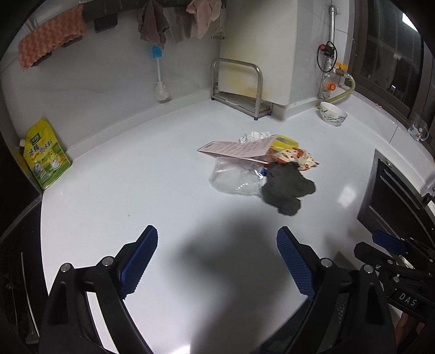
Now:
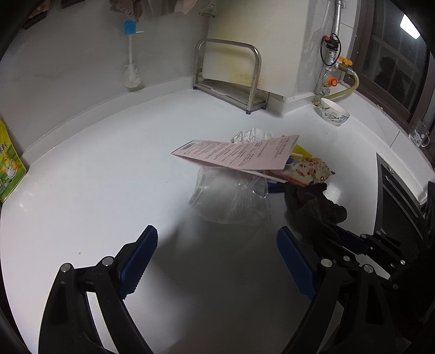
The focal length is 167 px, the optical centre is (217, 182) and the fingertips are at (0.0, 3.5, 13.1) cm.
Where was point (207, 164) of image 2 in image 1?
[221, 155]
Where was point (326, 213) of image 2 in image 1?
[296, 185]
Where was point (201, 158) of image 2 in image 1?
[216, 152]
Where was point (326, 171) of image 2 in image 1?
[310, 160]
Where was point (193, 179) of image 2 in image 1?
[211, 166]
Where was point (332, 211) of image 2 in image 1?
[302, 185]
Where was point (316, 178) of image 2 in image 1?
[300, 163]
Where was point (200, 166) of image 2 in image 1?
[216, 158]
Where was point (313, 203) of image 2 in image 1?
[281, 177]
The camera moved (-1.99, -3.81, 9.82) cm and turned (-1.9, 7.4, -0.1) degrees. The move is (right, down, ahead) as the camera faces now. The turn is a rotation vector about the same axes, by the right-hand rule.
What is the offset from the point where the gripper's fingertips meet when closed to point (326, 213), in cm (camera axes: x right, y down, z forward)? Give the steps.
Match in image 1: (296, 185)
Lens distortion: too large to triangulate
Depth ≈ 17.3 cm
Right of the camera ≈ 13.6 cm
Down from the camera ≈ 3.8 cm
Offset = (right, down, depth) - fingertips = (13.6, 3.8, 17.3) - (0.0, 3.5, 13.1) = (13.6, 0.3, 4.2) cm
If I closed now, would that point be between the fingertips? no
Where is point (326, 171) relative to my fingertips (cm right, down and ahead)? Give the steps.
Match in image 1: (310, 160)
Lens distortion: noticeable, but triangulation still works here
Corrected for the turn = (310, 160) rotated by (1.9, -7.4, 0.1) degrees = (284, 156)
Shift in x = 284 - 326 = -42 px
Pixels from centre = 284 - 217 = 67 px
Depth = (focal length · move right - pixels from centre · move ahead) / shift = (167 · (-1.99) - 67 · 9.82) / (-42) = (-332.33 - 657.94) / (-42) = -990.27 / (-42) = 23.6 cm
Right of the camera ≈ 18.2 cm
Down from the camera ≈ -1.9 cm
Offset = (right, down, depth) - fingertips = (18.2, -1.9, 23.6) - (0.0, 3.5, 13.1) = (18.2, -5.4, 10.5) cm
If I closed now, would that point be between the fingertips? no
